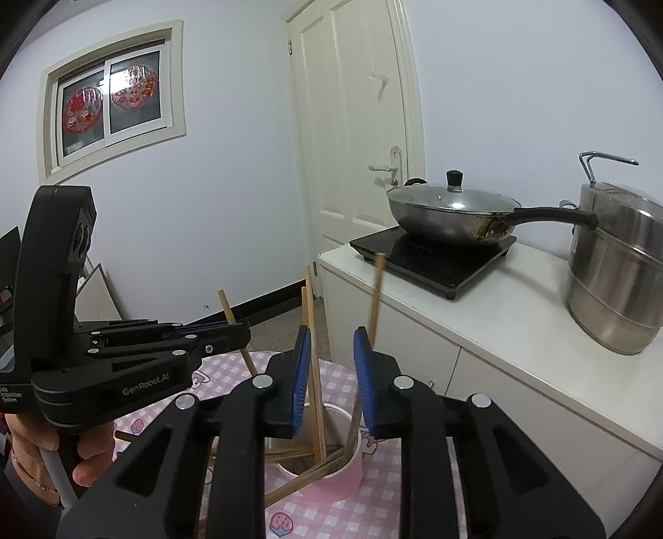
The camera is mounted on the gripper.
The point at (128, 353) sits 3.7 inches from the camera.
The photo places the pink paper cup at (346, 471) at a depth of 6.2 inches.
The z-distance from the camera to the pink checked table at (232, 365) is 16.1 inches.
